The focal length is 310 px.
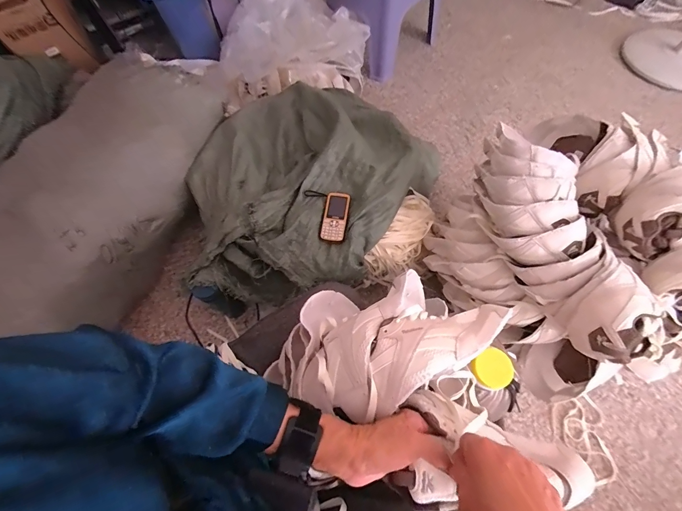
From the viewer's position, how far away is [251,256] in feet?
2.358

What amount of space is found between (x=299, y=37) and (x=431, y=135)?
0.585 metres

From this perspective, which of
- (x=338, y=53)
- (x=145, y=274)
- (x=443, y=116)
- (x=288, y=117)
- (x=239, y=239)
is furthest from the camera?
(x=443, y=116)

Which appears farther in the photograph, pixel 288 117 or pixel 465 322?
pixel 288 117

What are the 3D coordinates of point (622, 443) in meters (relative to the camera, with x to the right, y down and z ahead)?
(0.672, 0.449, 0.730)

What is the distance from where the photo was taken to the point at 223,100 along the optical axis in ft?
3.007

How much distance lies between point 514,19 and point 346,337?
1.762 meters

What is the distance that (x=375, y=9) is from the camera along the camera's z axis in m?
1.095

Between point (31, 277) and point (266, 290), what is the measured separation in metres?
0.514

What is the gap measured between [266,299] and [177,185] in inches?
16.50

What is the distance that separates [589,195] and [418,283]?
36.2 centimetres

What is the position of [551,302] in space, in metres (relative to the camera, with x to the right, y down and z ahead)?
(0.352, 0.078, 0.511)

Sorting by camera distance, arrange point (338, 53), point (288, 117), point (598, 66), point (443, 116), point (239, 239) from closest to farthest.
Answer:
1. point (239, 239)
2. point (288, 117)
3. point (338, 53)
4. point (443, 116)
5. point (598, 66)

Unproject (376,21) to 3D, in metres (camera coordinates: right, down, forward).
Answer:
(0.130, -0.858, 1.120)

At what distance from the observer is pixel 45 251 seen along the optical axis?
0.686 m

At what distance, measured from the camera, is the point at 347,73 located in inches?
41.28

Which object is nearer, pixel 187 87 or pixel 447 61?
pixel 187 87

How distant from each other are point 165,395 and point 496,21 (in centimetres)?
184.5

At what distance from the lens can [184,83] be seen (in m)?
0.835

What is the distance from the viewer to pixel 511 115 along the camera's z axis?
3.683 ft

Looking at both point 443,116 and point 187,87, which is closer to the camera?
point 187,87

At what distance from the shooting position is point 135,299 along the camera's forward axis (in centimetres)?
83.2

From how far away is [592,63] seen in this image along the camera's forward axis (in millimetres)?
1319
